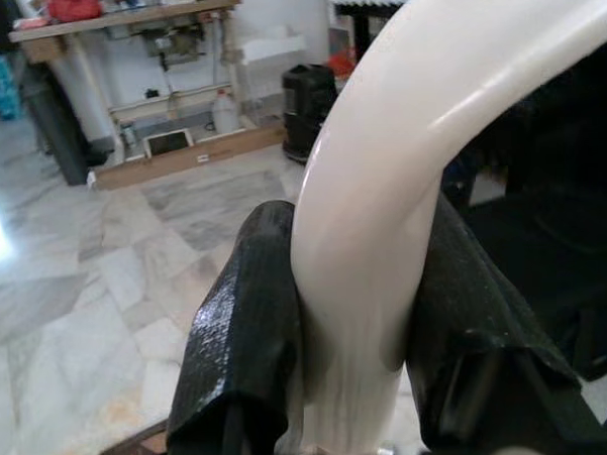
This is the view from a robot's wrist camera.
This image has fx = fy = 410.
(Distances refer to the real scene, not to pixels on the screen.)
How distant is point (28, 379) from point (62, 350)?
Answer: ~9.8 centimetres
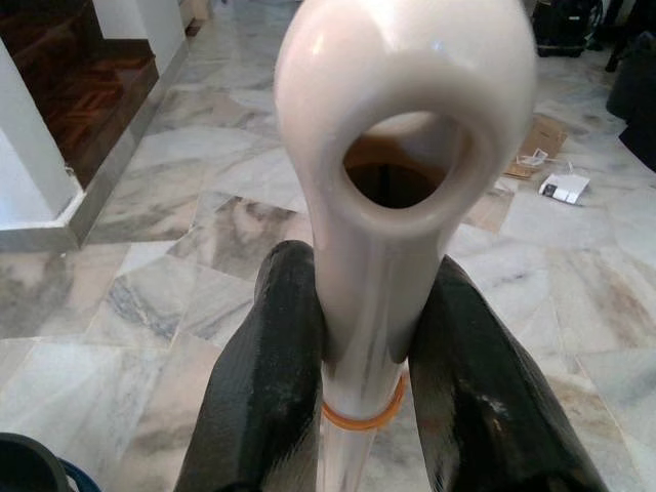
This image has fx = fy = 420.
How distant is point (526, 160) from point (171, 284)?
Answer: ~122.8 centimetres
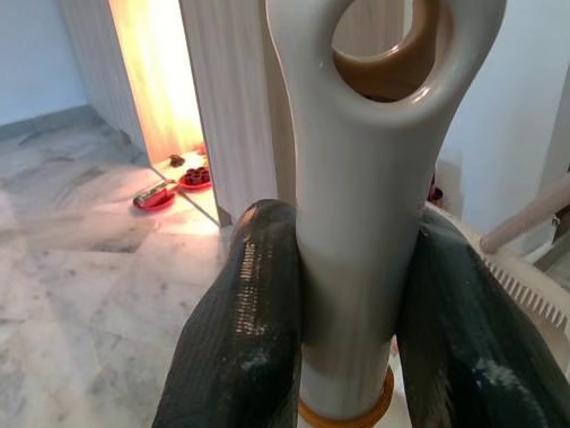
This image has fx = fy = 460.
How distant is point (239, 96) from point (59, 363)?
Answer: ~75.3 centimetres
